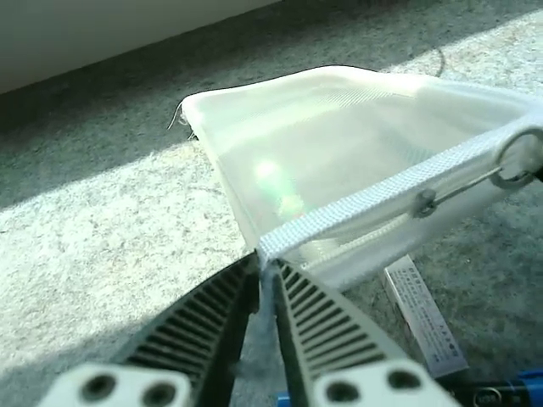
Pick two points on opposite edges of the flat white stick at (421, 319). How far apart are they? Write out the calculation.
Actual span ≈ 1.7 cm
Opposite edges: (409, 326), (438, 310)
Span in the image = sqrt((438 - 409)^2 + (326 - 310)^2) = 33 px
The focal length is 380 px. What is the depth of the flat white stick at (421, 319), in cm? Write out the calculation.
Distance = focal length * actual span / span in the image = 380 * 1.7 / 33 = 19.6 cm
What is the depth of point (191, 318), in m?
0.10
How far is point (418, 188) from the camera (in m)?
0.15
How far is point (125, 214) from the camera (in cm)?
26.5
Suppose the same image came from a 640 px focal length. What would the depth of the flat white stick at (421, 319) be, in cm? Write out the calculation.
Distance = focal length * actual span / span in the image = 640 * 1.7 / 33 = 33.0 cm
